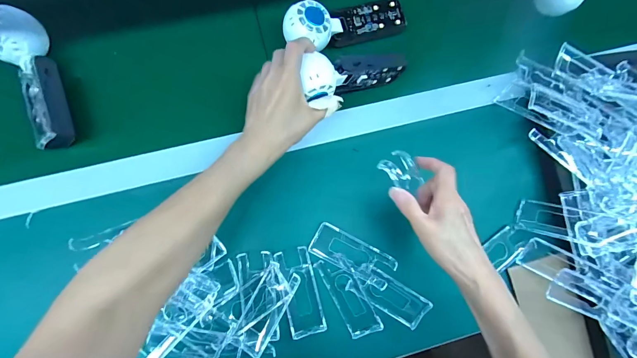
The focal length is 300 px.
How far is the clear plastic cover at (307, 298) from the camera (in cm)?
38.1
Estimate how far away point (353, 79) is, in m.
0.349
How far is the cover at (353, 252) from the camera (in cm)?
38.7
